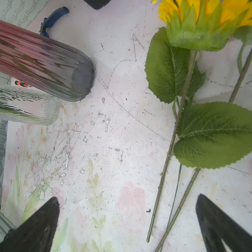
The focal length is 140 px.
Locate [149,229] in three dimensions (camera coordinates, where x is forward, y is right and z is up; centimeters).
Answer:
(19.8, 3.2, -13.4)

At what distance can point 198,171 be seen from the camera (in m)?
0.17

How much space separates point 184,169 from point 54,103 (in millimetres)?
345

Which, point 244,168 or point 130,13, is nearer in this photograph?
point 244,168

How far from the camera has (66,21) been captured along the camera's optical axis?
391 millimetres

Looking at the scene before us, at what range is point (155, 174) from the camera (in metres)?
0.20

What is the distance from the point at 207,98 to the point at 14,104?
0.38 metres

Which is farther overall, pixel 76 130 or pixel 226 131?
pixel 76 130

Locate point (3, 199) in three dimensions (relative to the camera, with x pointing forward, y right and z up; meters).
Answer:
(0.570, -0.492, -0.273)

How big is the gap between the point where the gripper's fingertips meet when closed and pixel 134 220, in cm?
14.9

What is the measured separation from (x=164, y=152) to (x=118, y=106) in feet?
0.36

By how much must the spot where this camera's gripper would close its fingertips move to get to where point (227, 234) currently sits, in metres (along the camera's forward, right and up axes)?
(-0.028, 0.048, 0.000)

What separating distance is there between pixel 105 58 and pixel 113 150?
17.3 centimetres

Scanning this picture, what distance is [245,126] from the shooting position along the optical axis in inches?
5.10

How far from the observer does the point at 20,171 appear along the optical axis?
0.49m

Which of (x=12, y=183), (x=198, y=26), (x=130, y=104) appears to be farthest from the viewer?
(x=12, y=183)

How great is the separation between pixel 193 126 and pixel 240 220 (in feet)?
0.33

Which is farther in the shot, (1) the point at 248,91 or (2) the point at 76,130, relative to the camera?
(2) the point at 76,130

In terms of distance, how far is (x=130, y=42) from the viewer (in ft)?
0.82

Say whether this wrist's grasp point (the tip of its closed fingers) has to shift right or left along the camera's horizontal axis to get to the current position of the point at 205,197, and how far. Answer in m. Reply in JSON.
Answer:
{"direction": "right", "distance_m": 0.049}

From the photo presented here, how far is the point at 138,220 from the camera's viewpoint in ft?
0.70

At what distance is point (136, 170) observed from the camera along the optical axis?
224 mm

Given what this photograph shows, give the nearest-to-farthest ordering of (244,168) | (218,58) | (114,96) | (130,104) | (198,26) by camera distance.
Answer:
(198,26) < (244,168) < (218,58) < (130,104) < (114,96)

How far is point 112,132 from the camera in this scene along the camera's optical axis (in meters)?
0.26

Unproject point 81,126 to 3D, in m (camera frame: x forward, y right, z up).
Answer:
(0.314, -0.099, 0.000)

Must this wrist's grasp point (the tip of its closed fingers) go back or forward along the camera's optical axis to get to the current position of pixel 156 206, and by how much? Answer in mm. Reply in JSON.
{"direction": "forward", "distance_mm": 101}

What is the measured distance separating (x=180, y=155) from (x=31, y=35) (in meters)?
0.27
